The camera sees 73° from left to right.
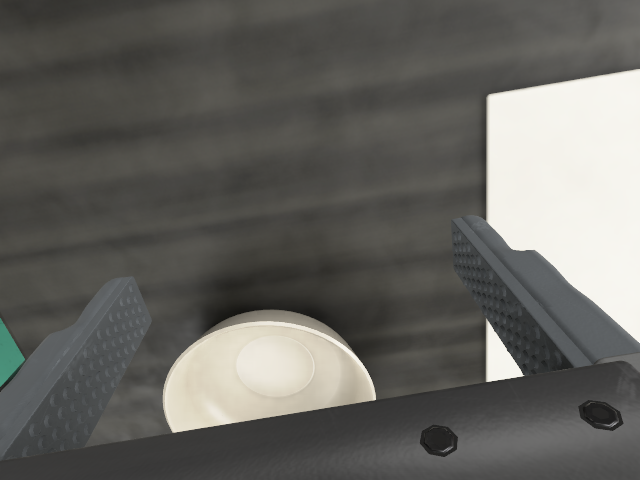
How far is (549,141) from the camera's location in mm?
275

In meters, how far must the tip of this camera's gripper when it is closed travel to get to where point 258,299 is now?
0.179

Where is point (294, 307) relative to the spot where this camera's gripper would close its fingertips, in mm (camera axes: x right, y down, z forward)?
(-11, 40, 176)

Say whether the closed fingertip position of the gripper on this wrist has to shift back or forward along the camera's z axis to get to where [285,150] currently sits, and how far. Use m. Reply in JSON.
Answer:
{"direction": "forward", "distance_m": 0.125}

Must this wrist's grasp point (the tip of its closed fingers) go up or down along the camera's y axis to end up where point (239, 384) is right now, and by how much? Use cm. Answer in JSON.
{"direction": "down", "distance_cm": 10.6}

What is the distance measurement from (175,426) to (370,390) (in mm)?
143

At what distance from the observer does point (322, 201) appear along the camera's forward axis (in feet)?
0.959

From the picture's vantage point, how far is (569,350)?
3.27 inches

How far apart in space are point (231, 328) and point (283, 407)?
0.394 ft

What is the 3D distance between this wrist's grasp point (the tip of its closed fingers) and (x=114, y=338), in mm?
61

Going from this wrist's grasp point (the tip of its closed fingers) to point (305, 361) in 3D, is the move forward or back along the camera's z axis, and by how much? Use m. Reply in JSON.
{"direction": "forward", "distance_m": 0.189}

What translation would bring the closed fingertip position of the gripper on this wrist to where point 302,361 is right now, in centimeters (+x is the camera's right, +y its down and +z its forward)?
(-0.5, 8.5, 18.9)

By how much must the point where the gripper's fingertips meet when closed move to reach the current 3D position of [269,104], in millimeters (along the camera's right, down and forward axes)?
(-22, -95, 113)

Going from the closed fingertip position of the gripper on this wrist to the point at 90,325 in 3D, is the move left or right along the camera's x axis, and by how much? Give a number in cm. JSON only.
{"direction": "left", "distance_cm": 5.8}

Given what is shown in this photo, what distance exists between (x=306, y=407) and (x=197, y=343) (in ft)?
0.409

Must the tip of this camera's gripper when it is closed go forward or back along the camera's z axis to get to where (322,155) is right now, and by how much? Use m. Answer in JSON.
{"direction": "forward", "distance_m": 0.127}

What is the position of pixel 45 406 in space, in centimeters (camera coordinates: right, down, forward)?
(-6.3, 3.8, 9.8)

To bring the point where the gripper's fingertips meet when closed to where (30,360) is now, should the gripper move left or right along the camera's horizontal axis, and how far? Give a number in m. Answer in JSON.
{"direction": "left", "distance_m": 0.067}

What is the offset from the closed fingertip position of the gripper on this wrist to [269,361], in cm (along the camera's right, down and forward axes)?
(-3.1, 8.5, 18.8)

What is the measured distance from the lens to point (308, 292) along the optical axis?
1.058 feet
